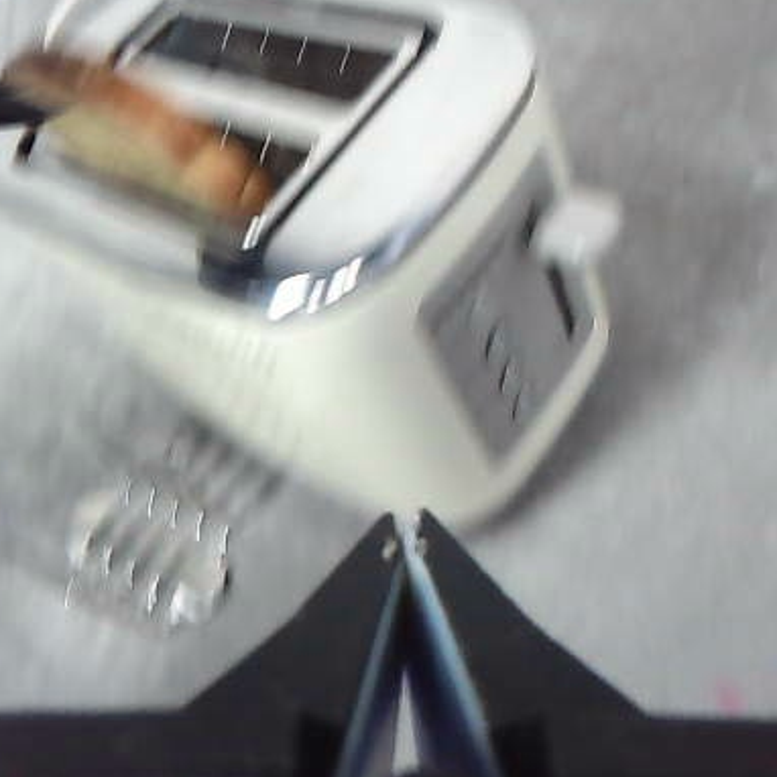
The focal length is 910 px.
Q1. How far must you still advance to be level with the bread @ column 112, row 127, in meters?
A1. 0.244

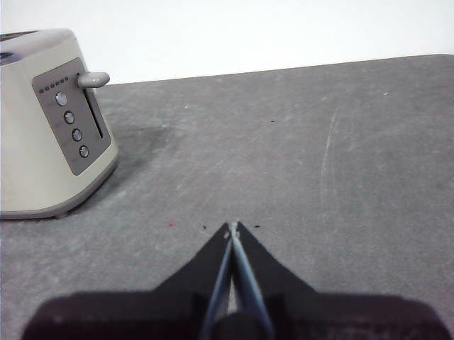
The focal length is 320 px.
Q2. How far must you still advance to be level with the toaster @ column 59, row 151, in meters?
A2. 0.212

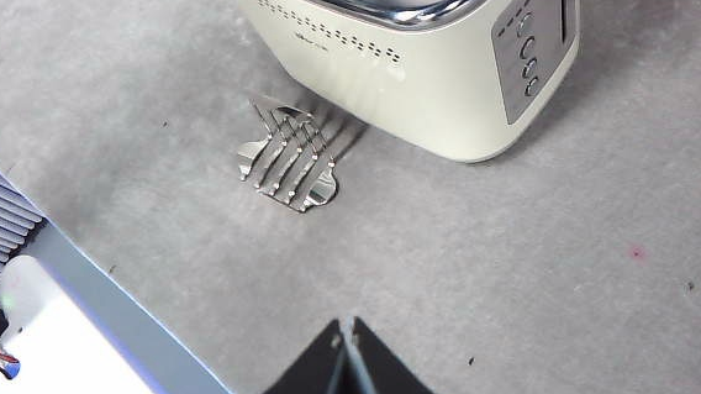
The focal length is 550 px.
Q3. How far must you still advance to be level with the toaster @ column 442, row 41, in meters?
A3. 0.210

